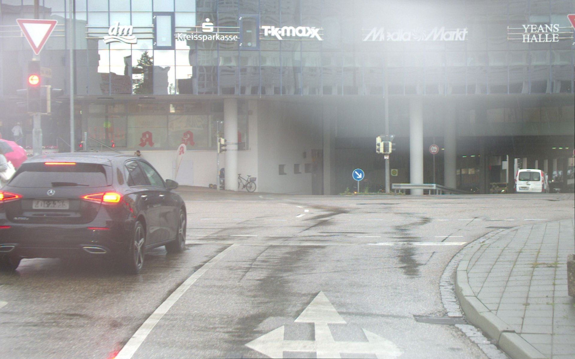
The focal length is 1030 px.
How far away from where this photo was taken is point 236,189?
58.9 meters

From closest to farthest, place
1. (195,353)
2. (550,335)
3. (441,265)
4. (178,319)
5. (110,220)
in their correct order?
(195,353) → (550,335) → (178,319) → (110,220) → (441,265)

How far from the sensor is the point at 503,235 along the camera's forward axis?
17754 millimetres

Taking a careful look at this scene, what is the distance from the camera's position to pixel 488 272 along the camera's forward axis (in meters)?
12.1

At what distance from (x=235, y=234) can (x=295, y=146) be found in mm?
49869

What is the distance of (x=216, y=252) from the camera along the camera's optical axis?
15.0 meters

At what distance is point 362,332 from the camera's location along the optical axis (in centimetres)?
876

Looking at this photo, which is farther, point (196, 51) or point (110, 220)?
point (196, 51)

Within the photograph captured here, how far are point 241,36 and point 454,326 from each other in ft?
160

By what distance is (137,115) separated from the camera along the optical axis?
6223 centimetres

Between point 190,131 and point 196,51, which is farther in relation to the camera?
point 190,131

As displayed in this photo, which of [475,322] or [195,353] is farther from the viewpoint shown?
[475,322]

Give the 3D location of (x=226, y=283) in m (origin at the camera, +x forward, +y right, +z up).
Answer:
(11.60, -0.67, -1.21)

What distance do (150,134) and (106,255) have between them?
51053mm

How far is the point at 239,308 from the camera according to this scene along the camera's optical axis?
32.7 feet

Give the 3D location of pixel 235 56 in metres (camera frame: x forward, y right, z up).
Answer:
(57.70, -2.83, 6.65)

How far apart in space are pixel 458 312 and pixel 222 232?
9.01 m

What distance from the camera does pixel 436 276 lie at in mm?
12715

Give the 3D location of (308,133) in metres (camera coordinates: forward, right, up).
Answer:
(69.49, 1.55, 2.82)

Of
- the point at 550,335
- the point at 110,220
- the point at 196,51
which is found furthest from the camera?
the point at 196,51

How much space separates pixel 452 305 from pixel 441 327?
1.12m

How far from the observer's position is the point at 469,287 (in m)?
11.3

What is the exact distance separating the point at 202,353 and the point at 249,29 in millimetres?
50885
